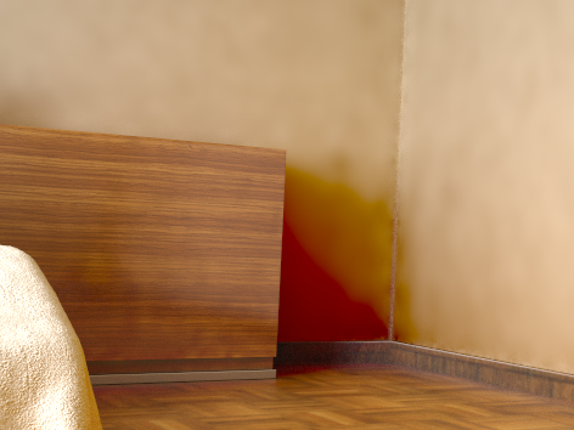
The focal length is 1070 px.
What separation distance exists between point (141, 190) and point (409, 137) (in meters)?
1.45

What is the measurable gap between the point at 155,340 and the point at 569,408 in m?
1.51

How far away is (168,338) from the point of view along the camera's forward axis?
160 inches

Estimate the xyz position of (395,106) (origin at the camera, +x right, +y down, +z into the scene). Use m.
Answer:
(0.51, -0.51, 4.99)

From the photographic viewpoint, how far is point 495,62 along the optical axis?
4352 millimetres

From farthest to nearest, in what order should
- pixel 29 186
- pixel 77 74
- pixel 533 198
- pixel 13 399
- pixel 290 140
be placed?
pixel 290 140, pixel 77 74, pixel 533 198, pixel 29 186, pixel 13 399

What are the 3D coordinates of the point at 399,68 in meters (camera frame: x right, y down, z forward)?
(0.53, -0.69, 5.00)

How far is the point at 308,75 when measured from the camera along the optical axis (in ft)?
15.7

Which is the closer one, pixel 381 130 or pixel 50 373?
pixel 50 373

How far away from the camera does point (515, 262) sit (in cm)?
417

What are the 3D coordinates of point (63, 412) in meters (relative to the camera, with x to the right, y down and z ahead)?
(-0.34, 0.30, 1.72)

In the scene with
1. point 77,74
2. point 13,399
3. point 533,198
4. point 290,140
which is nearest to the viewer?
point 13,399

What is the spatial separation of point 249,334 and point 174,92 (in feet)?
3.52

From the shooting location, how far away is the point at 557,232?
3.95 meters

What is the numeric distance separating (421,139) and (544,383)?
1.35 metres

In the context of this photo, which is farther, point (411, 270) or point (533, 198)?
point (411, 270)

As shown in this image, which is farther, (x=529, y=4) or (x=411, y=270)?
(x=411, y=270)

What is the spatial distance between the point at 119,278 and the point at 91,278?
100mm

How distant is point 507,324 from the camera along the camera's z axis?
165 inches

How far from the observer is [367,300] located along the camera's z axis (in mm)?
4927

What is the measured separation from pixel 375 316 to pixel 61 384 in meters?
3.29

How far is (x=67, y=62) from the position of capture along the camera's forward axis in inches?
171

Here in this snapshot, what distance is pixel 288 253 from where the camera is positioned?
4755 millimetres
